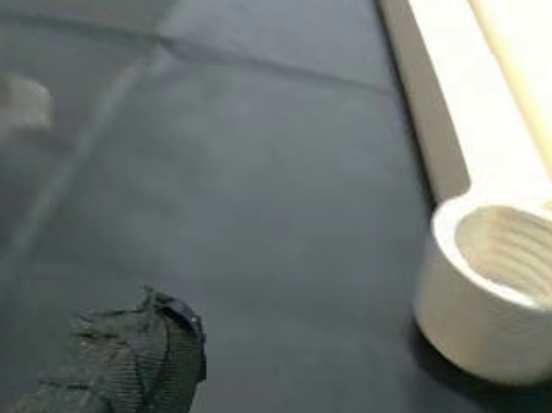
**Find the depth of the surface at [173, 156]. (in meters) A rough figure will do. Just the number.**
0.32

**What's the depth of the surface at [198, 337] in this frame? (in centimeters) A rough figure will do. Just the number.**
10

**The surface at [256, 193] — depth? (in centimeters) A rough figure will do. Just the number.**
30

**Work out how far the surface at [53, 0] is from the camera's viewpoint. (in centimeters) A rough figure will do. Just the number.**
44

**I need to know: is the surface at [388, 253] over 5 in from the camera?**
Yes

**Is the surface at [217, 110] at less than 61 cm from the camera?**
Yes

